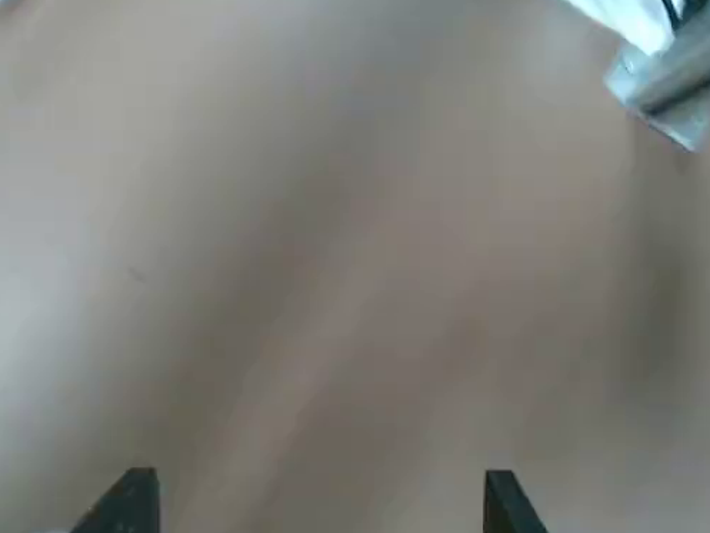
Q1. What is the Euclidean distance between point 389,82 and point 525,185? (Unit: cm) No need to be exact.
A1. 11 cm.

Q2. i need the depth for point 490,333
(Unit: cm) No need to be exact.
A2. 35 cm.

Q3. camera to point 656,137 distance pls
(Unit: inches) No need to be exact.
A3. 15 in.

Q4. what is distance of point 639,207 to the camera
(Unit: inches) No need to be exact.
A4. 15 in.

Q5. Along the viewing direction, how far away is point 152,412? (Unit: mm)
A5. 313 mm.

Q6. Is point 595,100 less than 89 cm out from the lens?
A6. Yes.

